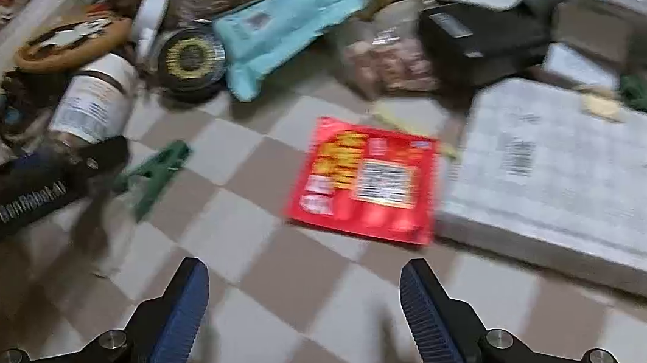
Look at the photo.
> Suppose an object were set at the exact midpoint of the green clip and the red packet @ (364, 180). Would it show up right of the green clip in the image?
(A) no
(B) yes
(B) yes
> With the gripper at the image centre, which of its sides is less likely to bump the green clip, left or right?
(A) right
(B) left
(A) right
